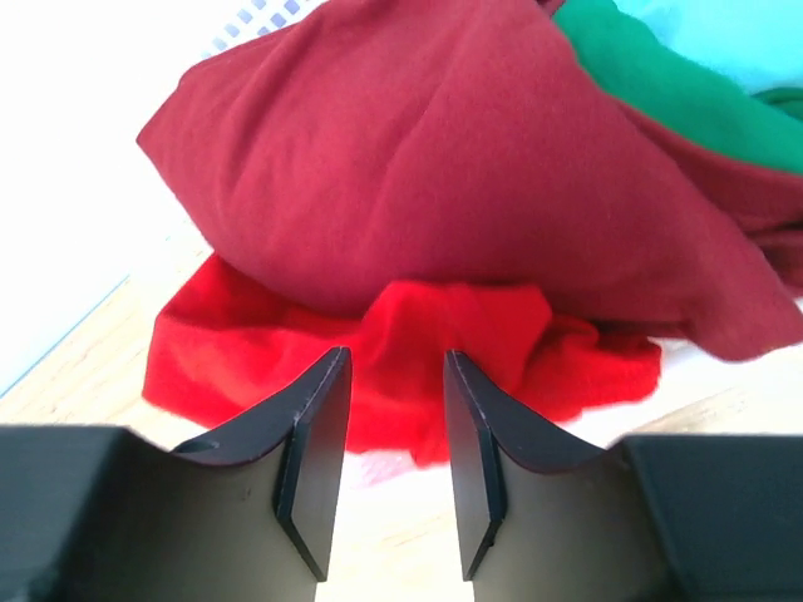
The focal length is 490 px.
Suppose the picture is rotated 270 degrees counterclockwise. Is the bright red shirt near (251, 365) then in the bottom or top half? Top.
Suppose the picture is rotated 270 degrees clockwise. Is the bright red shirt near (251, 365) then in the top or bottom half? Bottom.
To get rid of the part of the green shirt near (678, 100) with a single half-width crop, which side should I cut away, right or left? Right.
